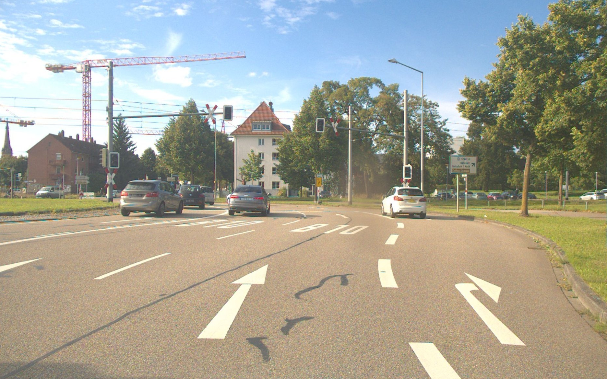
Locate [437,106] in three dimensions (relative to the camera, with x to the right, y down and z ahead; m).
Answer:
(17.20, -10.12, 66.94)

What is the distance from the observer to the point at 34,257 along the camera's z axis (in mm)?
10552

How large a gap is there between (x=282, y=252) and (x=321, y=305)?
5333 mm

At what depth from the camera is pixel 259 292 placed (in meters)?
7.56

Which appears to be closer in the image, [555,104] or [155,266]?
[155,266]

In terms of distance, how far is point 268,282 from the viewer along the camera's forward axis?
8263 millimetres

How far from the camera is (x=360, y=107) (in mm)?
57105

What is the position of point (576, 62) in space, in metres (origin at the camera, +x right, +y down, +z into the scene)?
(8.75, -3.87, 16.69)

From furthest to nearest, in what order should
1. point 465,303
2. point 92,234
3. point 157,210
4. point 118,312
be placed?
point 157,210, point 92,234, point 465,303, point 118,312

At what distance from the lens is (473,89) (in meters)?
26.9

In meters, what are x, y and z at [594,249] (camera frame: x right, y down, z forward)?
(6.73, 1.33, 12.06)

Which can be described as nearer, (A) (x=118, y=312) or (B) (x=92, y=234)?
(A) (x=118, y=312)

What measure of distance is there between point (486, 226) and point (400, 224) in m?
3.44

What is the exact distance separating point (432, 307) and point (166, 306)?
11.2 feet

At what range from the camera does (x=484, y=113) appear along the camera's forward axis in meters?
26.8

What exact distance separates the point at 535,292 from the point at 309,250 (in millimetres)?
5636

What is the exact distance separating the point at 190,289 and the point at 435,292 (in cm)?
364

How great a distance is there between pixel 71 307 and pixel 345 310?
11.0ft

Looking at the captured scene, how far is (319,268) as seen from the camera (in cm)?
975

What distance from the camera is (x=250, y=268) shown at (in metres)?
9.62

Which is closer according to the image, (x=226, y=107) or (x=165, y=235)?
(x=165, y=235)

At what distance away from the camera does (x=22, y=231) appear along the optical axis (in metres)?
15.5

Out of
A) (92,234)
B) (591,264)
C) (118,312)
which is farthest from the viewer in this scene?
(92,234)
